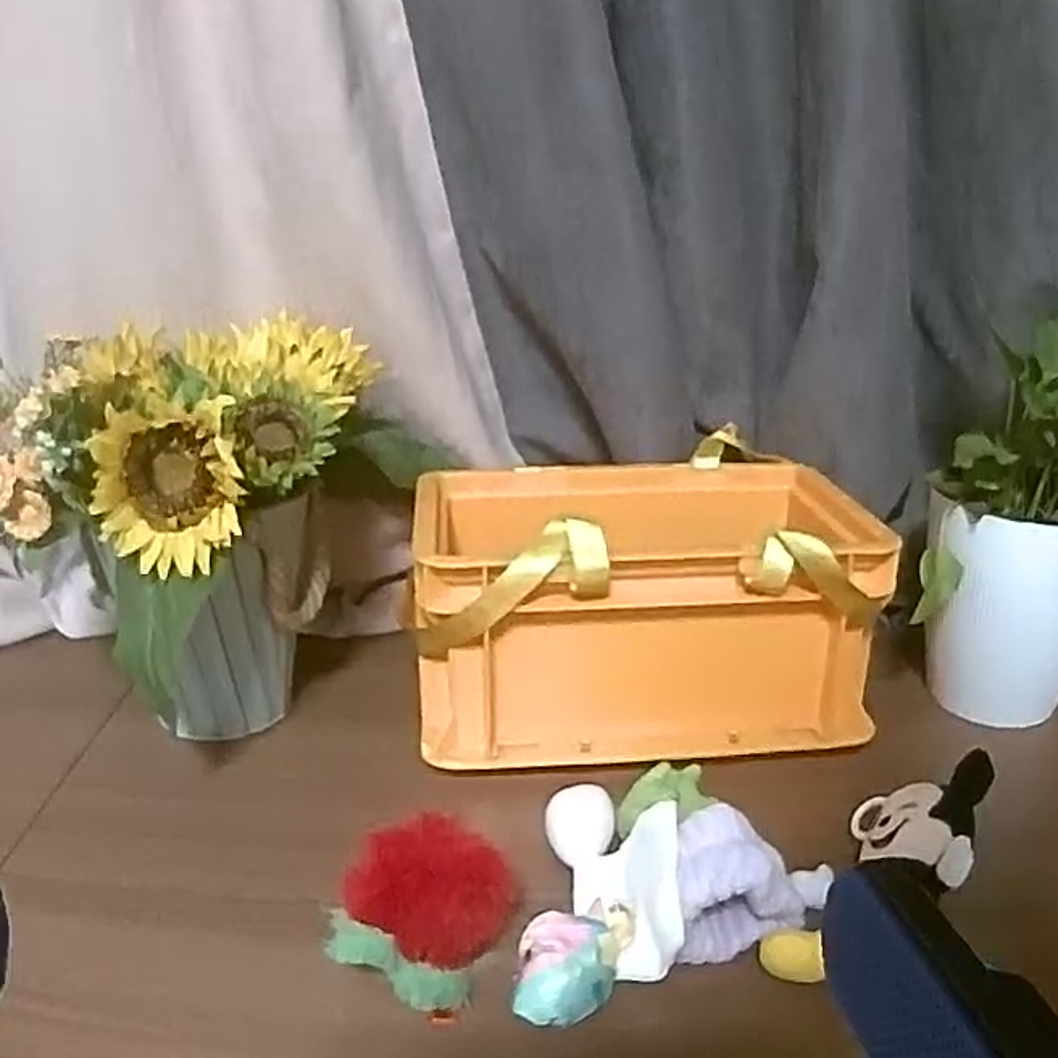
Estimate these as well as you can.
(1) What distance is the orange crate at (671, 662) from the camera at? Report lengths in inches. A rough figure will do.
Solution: 23 in
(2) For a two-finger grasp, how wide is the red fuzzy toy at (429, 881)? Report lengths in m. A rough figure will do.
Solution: 0.08 m
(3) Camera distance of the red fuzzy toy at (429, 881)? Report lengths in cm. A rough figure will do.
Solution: 42 cm
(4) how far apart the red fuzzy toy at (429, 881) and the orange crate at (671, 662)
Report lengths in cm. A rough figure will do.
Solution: 23 cm
